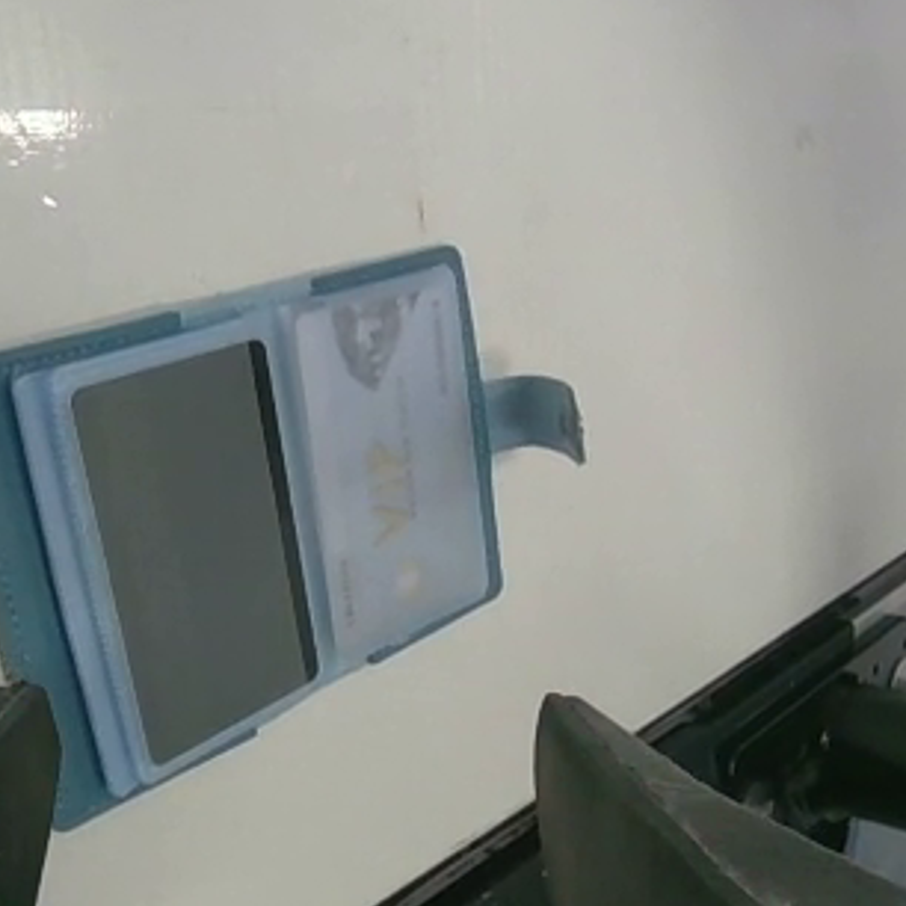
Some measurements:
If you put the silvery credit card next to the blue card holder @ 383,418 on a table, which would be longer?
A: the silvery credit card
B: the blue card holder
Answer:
B
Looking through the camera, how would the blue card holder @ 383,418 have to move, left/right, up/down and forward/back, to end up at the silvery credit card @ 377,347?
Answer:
2 millimeters left, 17 millimeters up and 4 millimeters back.
